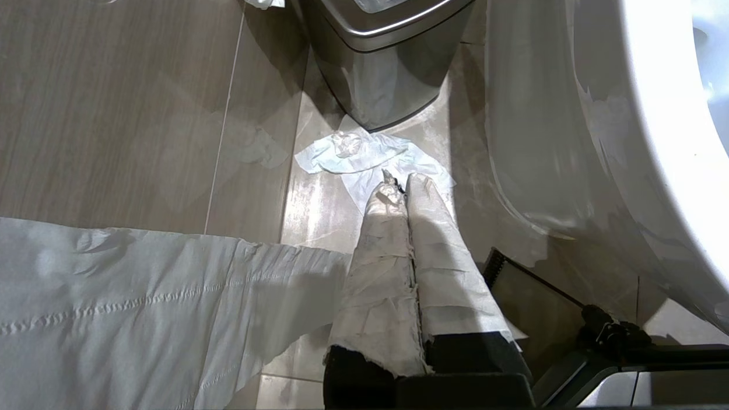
From the lens, the paper strip at (128,309) is about 12.1 centimetres away.
From the lens, the steel waste bin at (378,59) is about 42.6 centimetres away.
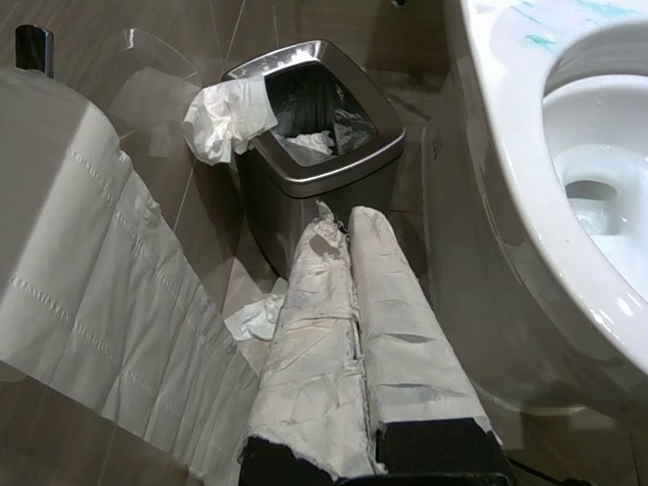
From the lens, point (78,189) is about 18.6 centimetres away.
From the lens, point (72,64) is about 33.3 centimetres away.
